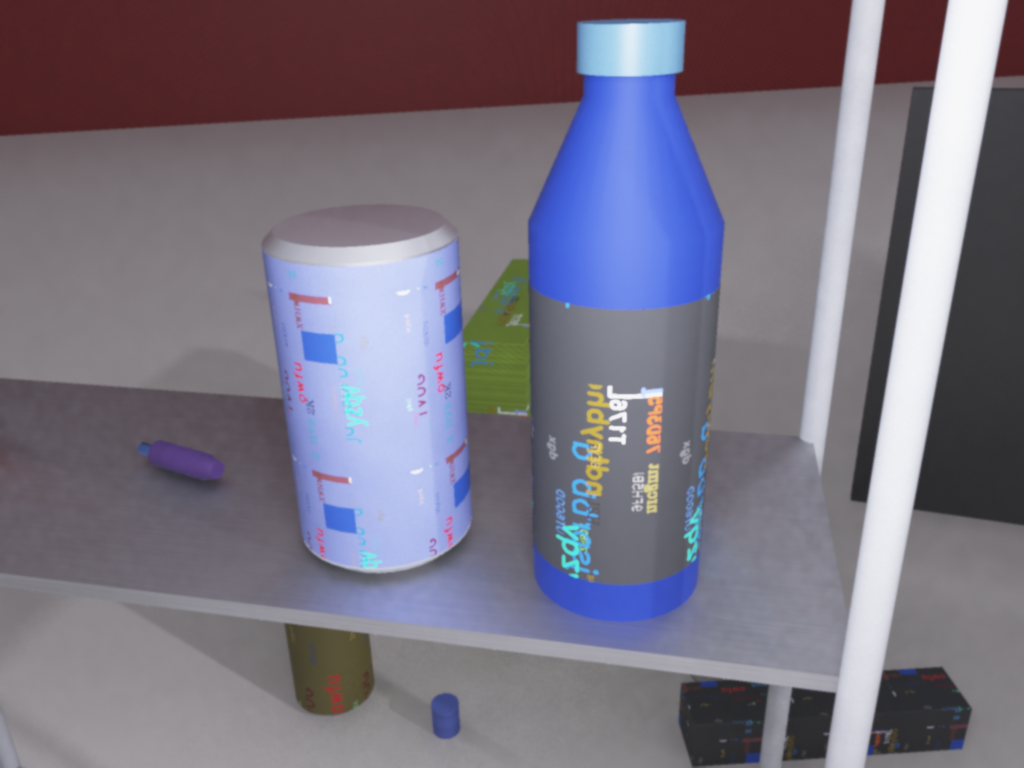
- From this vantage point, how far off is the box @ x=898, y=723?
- approximately 63.2 cm
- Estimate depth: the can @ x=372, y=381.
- approximately 29.2 cm
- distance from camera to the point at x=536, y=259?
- approximately 26.8 cm
